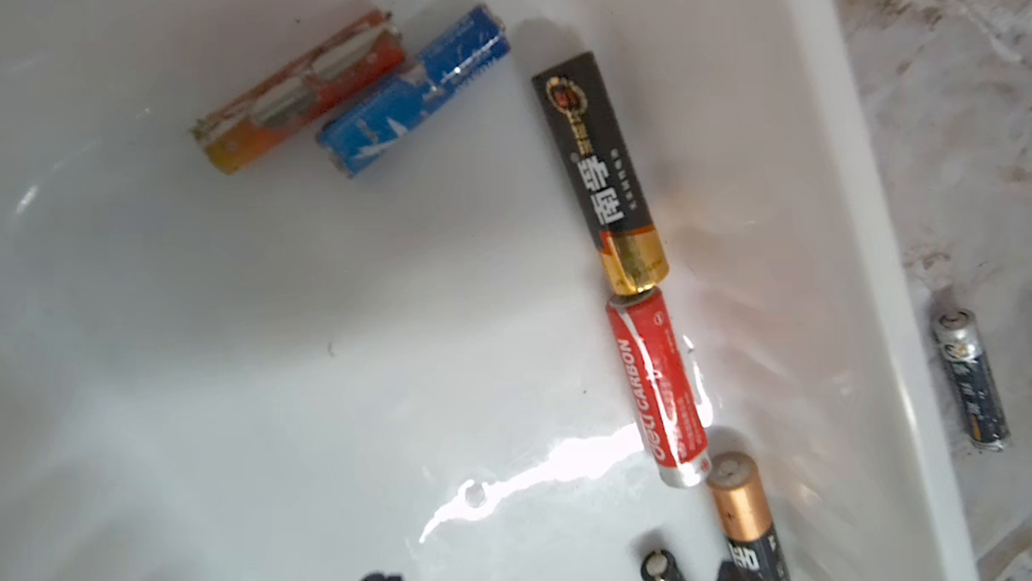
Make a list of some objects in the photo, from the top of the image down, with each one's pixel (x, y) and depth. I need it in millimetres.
black copper battery: [573, 98]; 121 mm
blue battery: [394, 107]; 116 mm
orange battery: [239, 132]; 114 mm
black gold battery: [964, 358]; 161 mm
red battery: [669, 424]; 145 mm

